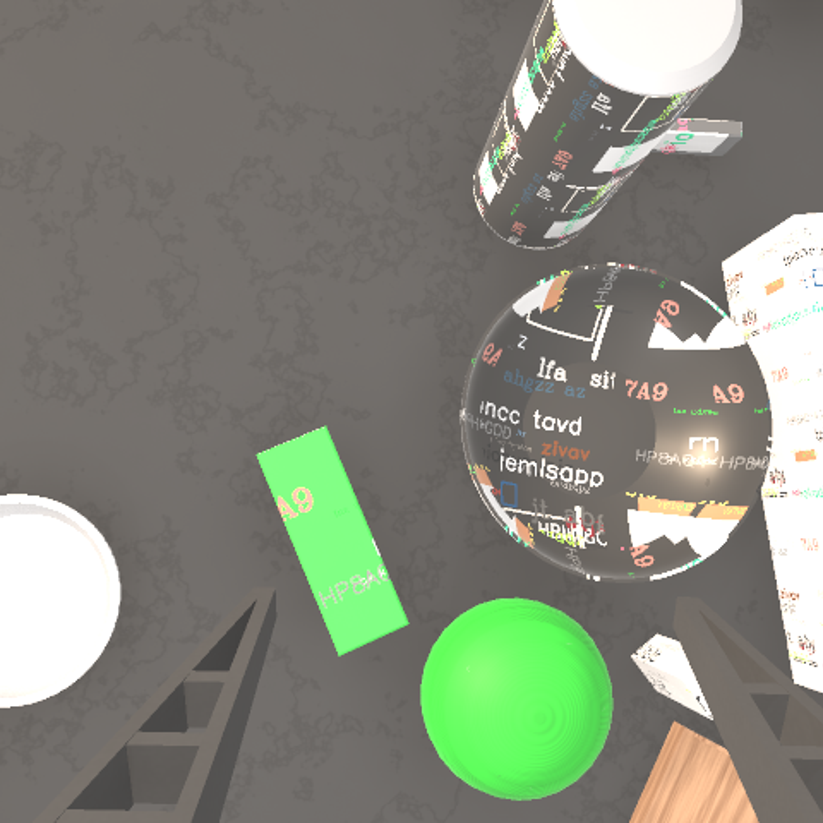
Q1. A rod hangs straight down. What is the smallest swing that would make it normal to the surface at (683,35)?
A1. Approx. 0°.

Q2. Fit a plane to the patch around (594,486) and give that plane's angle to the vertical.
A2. Approx. 90°.

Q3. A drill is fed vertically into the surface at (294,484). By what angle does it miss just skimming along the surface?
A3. Approx. 90°.

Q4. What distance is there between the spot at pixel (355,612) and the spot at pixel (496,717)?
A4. Approx. 5.5 cm.

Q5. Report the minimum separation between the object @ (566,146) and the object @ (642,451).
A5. Approx. 1.9 cm.

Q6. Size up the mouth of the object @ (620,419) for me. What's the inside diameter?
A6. Approx. 11.5 cm.

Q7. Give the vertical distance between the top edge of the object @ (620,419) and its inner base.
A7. Approx. 3.5 cm.

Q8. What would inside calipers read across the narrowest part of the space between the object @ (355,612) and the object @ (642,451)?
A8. Approx. 4.1 cm.

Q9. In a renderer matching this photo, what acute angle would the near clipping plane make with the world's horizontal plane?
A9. Approx. 9°.

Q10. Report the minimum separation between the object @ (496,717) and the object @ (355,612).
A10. Approx. 1.5 cm.

